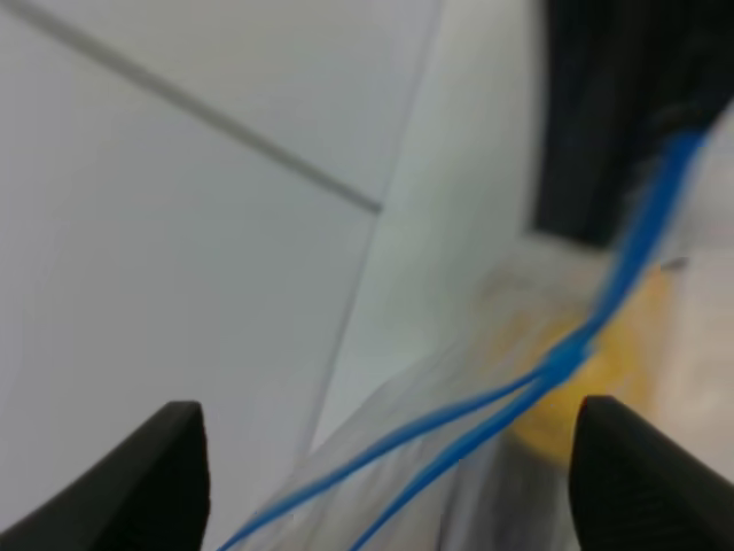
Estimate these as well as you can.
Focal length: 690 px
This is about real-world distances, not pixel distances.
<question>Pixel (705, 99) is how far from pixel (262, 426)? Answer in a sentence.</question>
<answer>It comes to 397 millimetres.</answer>
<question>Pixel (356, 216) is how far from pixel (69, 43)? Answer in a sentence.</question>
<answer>It comes to 216 millimetres.</answer>
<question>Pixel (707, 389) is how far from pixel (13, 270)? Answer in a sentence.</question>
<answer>It comes to 364 millimetres.</answer>
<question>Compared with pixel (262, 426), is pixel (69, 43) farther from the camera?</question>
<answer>no</answer>
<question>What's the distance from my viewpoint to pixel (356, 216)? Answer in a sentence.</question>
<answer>It's roughly 516 millimetres from the lens.</answer>
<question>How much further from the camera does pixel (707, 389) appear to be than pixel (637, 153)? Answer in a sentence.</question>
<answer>Pixel (707, 389) sits 148 millimetres further back.</answer>
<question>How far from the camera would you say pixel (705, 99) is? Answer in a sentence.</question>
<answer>It's roughly 140 millimetres from the lens.</answer>
